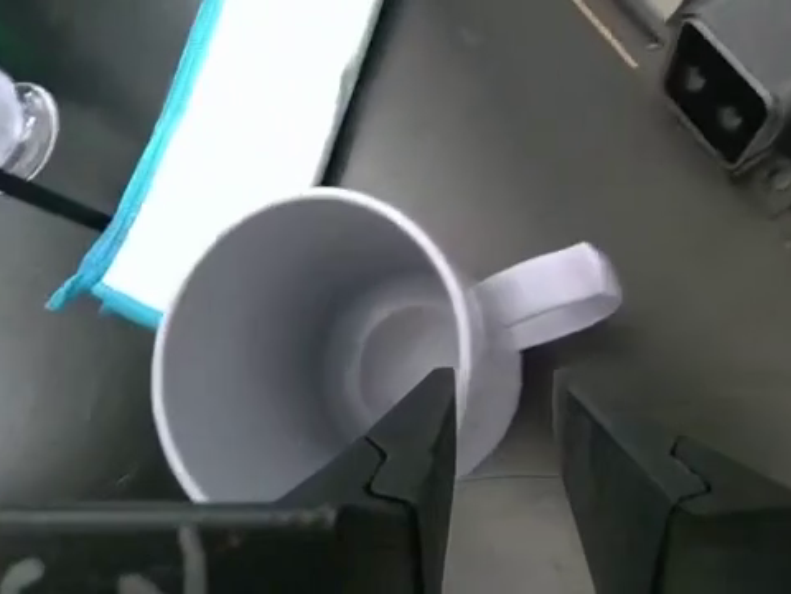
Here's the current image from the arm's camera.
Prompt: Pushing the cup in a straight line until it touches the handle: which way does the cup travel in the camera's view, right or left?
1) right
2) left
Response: 1) right

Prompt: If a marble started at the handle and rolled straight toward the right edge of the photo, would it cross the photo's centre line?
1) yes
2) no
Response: 2) no

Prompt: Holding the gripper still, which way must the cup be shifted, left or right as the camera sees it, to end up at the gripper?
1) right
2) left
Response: 1) right

